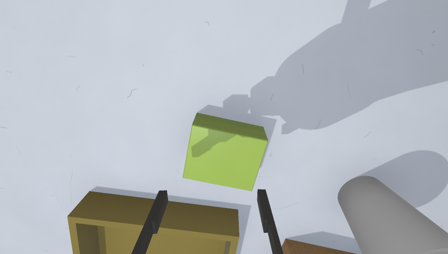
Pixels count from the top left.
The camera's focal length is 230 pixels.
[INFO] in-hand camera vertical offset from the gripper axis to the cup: down by 3.2 centimetres
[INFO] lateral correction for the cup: right
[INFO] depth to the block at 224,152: 20.4 centimetres
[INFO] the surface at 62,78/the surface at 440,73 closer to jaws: the surface at 62,78
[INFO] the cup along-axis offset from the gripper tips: 1.1 centimetres
